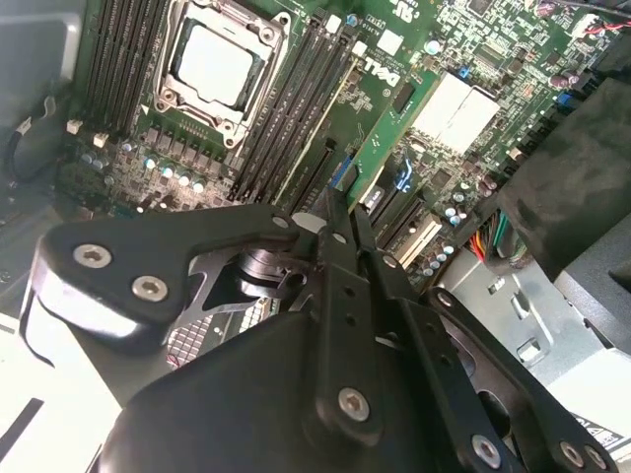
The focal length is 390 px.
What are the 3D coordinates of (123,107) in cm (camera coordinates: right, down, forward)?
(-14.2, -9.4, 29.0)

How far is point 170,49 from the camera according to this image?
26.3cm

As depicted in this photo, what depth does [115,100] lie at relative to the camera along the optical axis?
28.4 centimetres

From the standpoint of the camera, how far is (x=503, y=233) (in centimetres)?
27.9

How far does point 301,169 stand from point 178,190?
0.344ft

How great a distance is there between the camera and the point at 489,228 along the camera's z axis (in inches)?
11.51

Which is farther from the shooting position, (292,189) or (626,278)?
(292,189)

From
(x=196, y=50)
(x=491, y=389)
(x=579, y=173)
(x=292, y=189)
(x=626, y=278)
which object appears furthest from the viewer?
(x=292, y=189)

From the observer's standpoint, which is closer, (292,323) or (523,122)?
(292,323)

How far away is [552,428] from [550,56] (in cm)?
24.7

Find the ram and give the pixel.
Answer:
[314, 137]

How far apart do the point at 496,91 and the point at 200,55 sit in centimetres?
20.0

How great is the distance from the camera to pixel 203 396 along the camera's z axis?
0.063m

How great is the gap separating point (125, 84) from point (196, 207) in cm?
10.6

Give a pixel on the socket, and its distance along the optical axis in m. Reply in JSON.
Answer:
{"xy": [212, 65], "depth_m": 0.262}

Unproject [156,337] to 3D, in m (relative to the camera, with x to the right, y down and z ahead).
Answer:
(-0.029, 0.019, 0.072)

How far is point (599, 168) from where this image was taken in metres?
0.204

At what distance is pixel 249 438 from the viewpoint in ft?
0.198

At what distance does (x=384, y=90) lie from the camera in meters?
0.269
